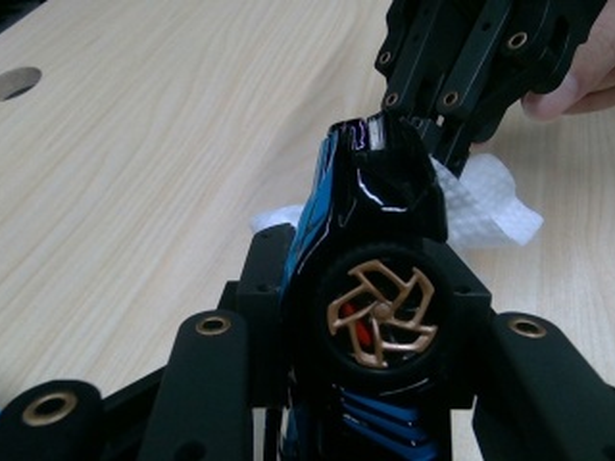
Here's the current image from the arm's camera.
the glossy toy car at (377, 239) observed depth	3.0 in
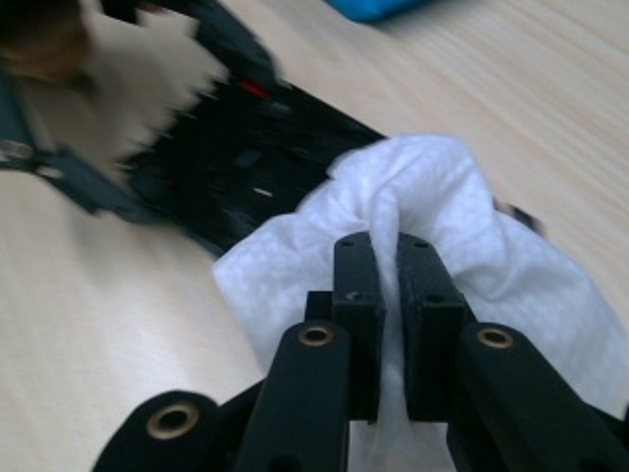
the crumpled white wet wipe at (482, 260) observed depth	3.6 in
